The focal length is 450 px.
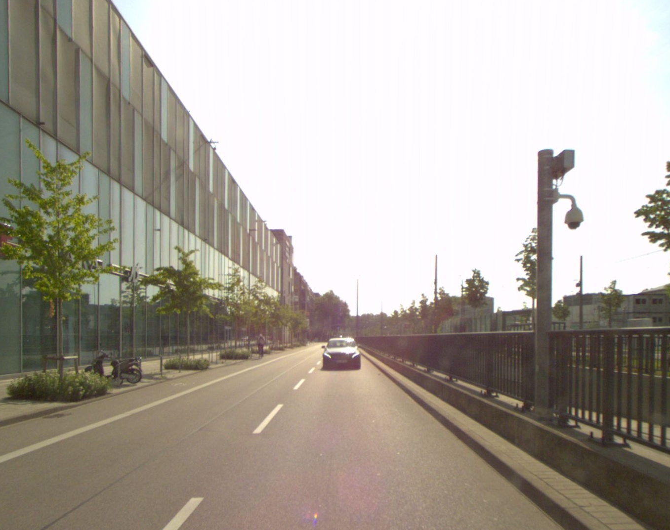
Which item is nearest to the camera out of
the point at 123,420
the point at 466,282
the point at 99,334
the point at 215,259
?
the point at 123,420

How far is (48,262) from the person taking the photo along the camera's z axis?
11686 millimetres

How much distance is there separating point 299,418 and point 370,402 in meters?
2.42

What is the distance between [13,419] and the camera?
8909mm

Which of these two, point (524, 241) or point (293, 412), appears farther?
point (524, 241)

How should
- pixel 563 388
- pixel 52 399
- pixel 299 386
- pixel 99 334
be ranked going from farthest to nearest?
pixel 99 334 → pixel 299 386 → pixel 52 399 → pixel 563 388

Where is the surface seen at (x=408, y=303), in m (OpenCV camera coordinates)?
(10.22, 5.44, 61.50)

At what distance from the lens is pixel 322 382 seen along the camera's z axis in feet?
50.4

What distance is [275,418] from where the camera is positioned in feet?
29.1

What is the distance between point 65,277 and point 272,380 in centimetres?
767

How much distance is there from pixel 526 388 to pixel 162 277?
20.8 m

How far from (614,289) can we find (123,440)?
45243 millimetres

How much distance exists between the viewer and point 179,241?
31.1 metres

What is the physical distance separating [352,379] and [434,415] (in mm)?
8127

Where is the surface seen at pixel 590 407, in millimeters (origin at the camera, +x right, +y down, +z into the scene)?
(2337, 1297, 3917)

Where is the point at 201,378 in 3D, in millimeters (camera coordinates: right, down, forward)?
(-5498, 4720, 18160)

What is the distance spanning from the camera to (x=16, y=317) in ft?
50.5

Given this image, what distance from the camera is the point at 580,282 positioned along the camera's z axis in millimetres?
46861

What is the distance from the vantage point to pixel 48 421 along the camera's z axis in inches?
367

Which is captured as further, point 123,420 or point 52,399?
point 52,399

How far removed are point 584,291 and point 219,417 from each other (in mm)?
46938

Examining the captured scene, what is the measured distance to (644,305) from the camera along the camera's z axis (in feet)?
225

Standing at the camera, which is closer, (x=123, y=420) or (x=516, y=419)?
(x=516, y=419)
